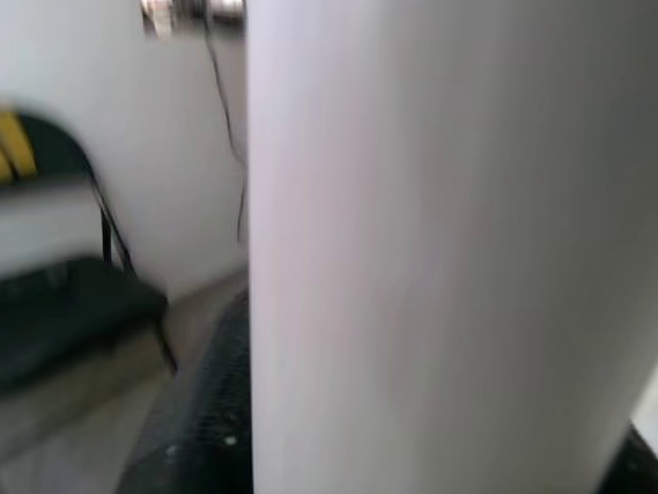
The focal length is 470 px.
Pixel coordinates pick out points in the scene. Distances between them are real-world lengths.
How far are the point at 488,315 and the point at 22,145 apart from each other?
1.049m

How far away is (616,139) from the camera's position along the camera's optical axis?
0.052m

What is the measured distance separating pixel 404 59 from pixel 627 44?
24 millimetres

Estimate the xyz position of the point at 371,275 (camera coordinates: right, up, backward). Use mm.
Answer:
(6, -4, -61)

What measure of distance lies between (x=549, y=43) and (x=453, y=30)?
1.0 centimetres

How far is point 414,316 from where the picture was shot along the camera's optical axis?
6.2 cm

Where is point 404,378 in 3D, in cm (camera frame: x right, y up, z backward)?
(1.1, -1.8, -6.6)

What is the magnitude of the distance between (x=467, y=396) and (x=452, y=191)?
29 millimetres

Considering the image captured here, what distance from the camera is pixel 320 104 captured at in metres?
0.056

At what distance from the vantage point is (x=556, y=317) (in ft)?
0.195

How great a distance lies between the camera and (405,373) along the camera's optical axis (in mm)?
65

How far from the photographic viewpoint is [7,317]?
32.98 inches

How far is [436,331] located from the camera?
0.062 meters

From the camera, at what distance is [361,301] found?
0.206ft

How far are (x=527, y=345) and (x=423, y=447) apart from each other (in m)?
0.022

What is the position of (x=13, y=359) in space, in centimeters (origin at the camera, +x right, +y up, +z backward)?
(-52.8, -18.8, -77.2)

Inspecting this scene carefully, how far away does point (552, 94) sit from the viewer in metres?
0.051

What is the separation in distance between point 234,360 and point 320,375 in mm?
15
